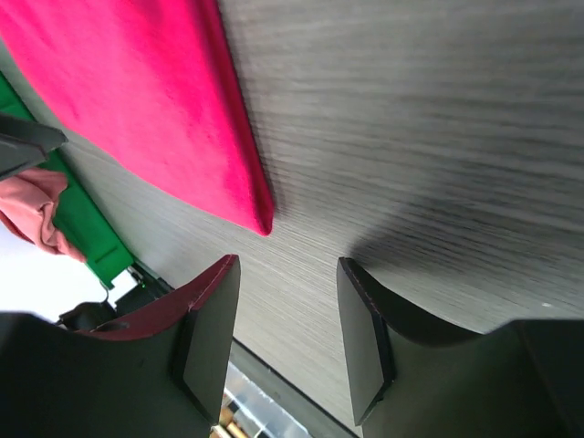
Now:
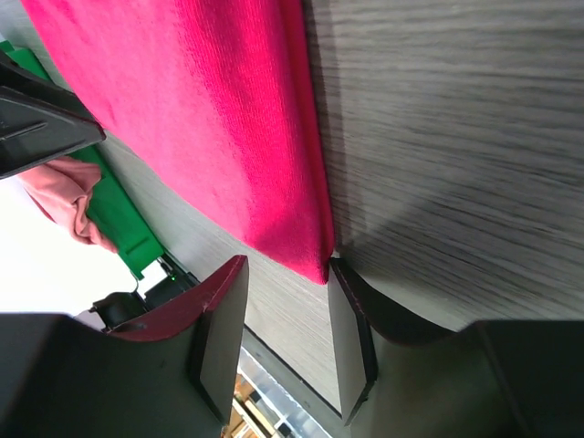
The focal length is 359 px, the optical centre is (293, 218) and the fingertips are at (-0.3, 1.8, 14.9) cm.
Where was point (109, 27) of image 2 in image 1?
[67, 24]
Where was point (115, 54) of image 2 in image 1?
[73, 50]
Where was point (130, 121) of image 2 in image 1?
[90, 113]
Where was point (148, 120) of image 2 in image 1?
[105, 107]
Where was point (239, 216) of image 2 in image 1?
[188, 180]
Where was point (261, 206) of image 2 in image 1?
[203, 165]
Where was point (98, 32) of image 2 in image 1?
[56, 31]
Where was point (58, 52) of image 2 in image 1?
[22, 57]
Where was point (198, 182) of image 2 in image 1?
[150, 153]
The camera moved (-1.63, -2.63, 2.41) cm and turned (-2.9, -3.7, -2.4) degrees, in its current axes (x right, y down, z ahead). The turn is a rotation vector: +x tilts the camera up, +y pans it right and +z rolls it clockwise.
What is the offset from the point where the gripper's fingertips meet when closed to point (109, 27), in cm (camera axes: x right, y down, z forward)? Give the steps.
Same point in image 1: (67, 24)
Lens distortion: small
With the camera's turn undone = (67, 24) rotated by (2.9, 3.7, 2.4) degrees = (101, -1)
Parallax in y = -1 − 27 = -28 px
Pixels from centre = -1 − 218 = -219 px
Depth = (focal length × move down − pixels from centre × move ahead) / parallax = (359 × (-2.63) − (-219) × 2.41) / (-28) = (-944.17 − (-527.79)) / (-28) = -416.38 / (-28) = 14.9 cm
Right of the camera = (x − centre x) × depth / focal length = (109 − 293) × 14.9 / 359 = -7.6 cm
Down from the camera = (y − centre y) × depth / focal length = (27 − 218) × 14.9 / 359 = -7.9 cm
From the fingertips = (right, down, depth) − fingertips = (-7.6, -7.9, 14.9) − (-0.3, 1.8, 14.9) = (-7.3, -9.7, 0.0) cm
If I closed now, would that point be between the fingertips? no
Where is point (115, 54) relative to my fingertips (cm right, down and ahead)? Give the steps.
Same point in image 1: (73, 50)
Lens distortion: small
With the camera's turn undone = (73, 50) rotated by (2.9, 3.7, 2.4) degrees = (106, 25)
Parallax in y = 25 − 54 = -29 px
Pixels from centre = 25 − 218 = -193 px
Depth = (focal length × move down − pixels from centre × move ahead) / parallax = (359 × (-2.63) − (-193) × 2.41) / (-29) = (-944.17 − (-465.13)) / (-29) = -479.04 / (-29) = 16.5 cm
Right of the camera ≈ -8.3 cm
Down from the camera ≈ -7.7 cm
From the fingertips = (right, down, depth) − fingertips = (-8.3, -7.7, 16.5) − (-0.3, 1.8, 14.9) = (-8.0, -9.5, 1.6) cm
If I closed now, would that point be between the fingertips? no
